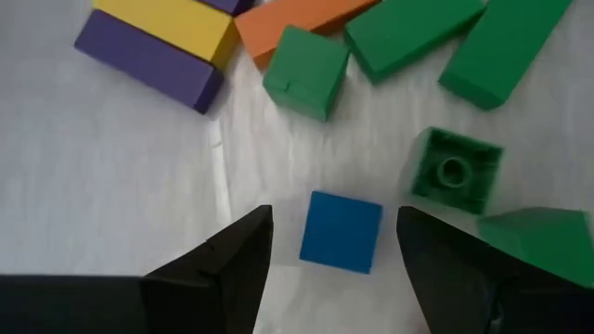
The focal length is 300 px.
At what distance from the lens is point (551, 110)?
0.15 meters

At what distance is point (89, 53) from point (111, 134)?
0.04 m

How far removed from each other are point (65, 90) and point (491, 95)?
0.23 m

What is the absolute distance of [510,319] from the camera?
5.4 centimetres

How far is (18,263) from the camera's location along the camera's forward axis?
0.17m

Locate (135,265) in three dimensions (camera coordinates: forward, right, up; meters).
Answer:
(0.162, -0.089, -0.052)

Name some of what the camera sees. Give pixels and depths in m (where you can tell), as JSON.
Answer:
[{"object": "purple bar", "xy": [148, 60], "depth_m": 0.153}, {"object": "orange block", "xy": [297, 19]}, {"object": "studded green block", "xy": [456, 171], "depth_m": 0.132}, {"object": "yellow bar", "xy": [181, 21], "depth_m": 0.152}, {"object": "green cube", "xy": [306, 58], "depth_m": 0.129}, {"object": "small blue cube", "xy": [342, 231], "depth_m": 0.125}]

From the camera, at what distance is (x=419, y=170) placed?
0.13 meters

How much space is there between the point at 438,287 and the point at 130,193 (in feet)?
0.52

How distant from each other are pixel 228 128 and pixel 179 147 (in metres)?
0.03

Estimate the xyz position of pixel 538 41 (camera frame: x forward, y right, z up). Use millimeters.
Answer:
(135, 109, 59)

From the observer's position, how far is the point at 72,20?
0.17 m

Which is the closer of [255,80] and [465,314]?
[465,314]

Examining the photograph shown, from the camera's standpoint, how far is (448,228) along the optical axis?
84 millimetres

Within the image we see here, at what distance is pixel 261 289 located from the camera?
92mm

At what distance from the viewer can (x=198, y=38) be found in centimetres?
15.1

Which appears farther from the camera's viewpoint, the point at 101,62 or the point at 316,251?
the point at 101,62

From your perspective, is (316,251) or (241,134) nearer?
(316,251)
